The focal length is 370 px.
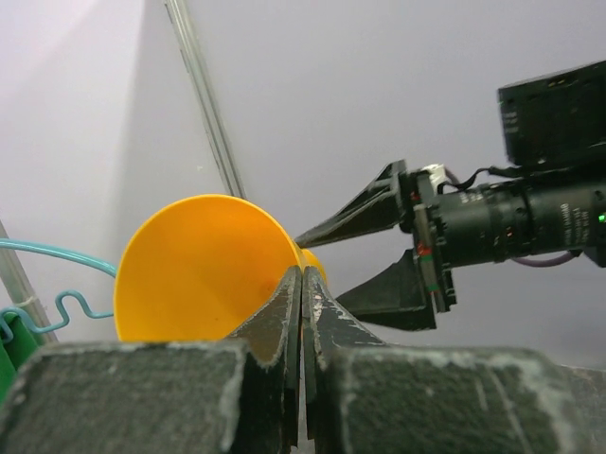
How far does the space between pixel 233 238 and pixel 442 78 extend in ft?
1.799

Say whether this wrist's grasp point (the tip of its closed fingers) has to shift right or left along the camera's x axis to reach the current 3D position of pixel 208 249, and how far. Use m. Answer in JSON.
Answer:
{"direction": "left", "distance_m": 0.045}

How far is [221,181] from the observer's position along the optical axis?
0.888 meters

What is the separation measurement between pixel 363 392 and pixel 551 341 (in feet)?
2.490

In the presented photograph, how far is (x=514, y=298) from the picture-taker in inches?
25.47

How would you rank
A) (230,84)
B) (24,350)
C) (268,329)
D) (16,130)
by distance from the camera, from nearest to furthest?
(268,329), (24,350), (16,130), (230,84)

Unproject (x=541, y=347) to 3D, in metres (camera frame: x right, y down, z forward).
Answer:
(0.413, 0.216, 0.650)

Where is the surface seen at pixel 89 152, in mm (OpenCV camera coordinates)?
(-382, -128, 638)

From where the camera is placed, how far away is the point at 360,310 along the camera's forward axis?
26.6 cm

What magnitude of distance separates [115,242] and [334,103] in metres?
0.479

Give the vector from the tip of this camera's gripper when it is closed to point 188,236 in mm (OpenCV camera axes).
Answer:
(-52, -14, 18)

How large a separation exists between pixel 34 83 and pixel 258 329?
69.5cm

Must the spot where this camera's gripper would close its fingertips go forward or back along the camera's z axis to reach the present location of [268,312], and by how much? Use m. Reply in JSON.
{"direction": "back", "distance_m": 0.051}

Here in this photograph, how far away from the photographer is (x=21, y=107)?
0.562 metres

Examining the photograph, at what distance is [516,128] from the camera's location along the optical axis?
23.2 centimetres

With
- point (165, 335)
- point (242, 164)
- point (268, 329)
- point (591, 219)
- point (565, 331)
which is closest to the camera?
point (268, 329)

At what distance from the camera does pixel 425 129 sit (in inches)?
24.91

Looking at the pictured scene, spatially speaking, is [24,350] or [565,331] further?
[565,331]

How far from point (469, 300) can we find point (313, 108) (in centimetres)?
47.5

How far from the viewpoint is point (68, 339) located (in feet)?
1.922

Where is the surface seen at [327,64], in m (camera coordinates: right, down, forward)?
(0.034, -0.301, 0.686)

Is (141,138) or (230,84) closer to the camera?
(141,138)

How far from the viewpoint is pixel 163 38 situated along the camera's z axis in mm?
785

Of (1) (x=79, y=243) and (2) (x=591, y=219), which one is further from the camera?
(1) (x=79, y=243)

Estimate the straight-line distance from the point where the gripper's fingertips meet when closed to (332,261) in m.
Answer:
0.689

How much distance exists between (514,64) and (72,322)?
31.21 inches

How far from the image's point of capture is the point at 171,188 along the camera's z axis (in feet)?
2.525
